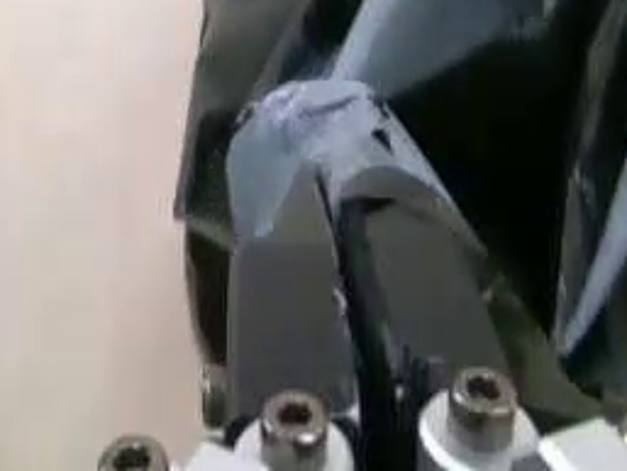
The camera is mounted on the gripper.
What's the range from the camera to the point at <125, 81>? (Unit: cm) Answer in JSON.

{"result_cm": 52.0}

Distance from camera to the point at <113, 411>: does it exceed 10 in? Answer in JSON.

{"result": true}

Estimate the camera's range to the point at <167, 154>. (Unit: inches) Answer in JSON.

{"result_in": 20.5}

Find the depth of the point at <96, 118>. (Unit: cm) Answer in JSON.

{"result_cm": 53.3}

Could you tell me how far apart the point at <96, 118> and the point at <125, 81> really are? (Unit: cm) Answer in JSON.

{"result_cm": 3.2}

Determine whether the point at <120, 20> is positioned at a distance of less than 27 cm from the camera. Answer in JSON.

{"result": false}

